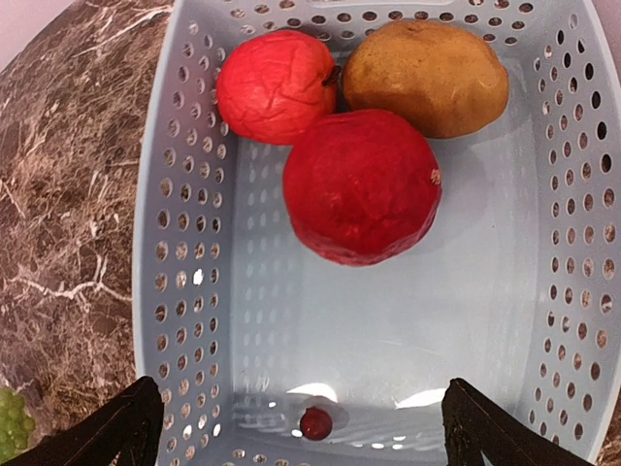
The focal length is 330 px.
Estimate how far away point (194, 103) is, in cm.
16.1
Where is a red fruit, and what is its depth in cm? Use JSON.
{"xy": [361, 183], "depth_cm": 12.3}
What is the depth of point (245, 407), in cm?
20.5
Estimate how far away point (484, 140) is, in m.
0.175
